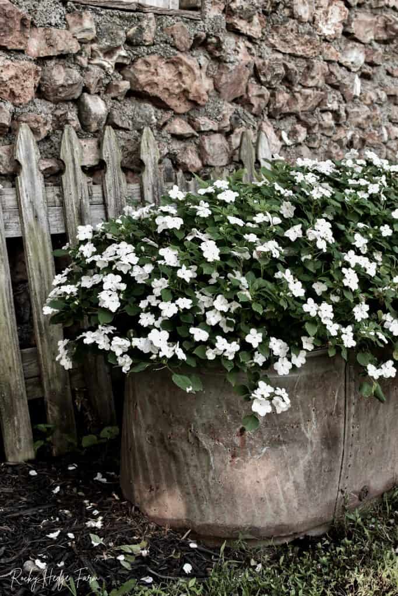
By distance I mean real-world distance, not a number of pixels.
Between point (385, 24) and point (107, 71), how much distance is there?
2146 millimetres

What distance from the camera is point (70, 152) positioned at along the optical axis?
2.57 meters

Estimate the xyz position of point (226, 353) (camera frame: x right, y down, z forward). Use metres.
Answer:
(0.08, 0.17, 1.93)

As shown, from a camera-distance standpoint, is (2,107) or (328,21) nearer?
(2,107)

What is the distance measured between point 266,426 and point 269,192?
848mm

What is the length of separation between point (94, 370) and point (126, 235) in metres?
0.74

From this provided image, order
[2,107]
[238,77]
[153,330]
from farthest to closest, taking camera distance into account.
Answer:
[238,77] → [2,107] → [153,330]

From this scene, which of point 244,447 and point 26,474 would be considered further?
point 26,474

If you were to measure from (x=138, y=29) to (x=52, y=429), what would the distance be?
1775 millimetres

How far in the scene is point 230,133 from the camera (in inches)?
128

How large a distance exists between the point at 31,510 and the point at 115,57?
74.5 inches

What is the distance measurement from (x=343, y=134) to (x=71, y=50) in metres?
1.92

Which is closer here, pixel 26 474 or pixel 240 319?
pixel 240 319

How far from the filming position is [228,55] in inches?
123

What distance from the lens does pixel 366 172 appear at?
2609 millimetres

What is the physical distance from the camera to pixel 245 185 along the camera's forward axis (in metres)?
2.47

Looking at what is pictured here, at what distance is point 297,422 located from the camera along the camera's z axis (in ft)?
6.99

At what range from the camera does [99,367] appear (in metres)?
2.71

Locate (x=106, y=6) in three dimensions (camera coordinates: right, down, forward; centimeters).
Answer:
(-39, -124, 269)

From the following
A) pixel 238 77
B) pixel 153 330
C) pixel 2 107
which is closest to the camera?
pixel 153 330

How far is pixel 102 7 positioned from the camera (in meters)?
2.69

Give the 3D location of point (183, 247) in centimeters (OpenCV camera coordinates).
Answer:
(-5, -17, 216)

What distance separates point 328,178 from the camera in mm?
2574
